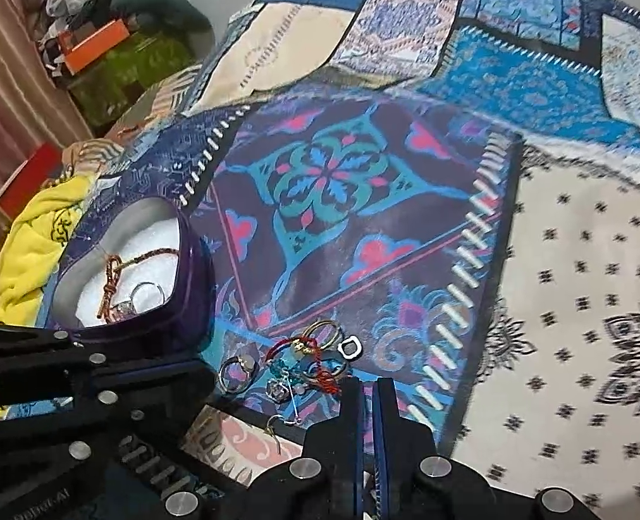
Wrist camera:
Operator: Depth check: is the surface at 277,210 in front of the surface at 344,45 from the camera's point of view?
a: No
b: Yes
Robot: b
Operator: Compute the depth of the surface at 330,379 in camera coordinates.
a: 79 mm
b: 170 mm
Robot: b
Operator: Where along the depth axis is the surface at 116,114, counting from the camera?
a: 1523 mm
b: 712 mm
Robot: a
